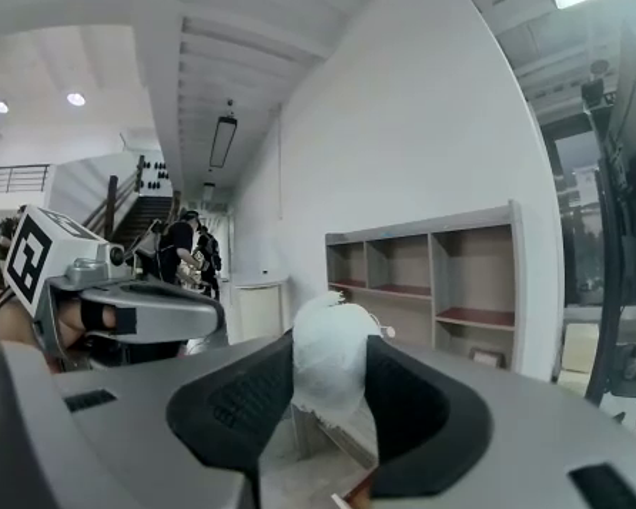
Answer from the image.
**What's the straight distance from the surface at (348, 277) over to the surface at (265, 81), in inches? Leave out the unit.**
79.6

**At what distance from the camera does the surface at (348, 277) appear, in inches? Leave out the unit.**
47.6

**Find the distance between the surface at (328, 263) and the camera. Measure in inches. Leave out the unit.**
46.3

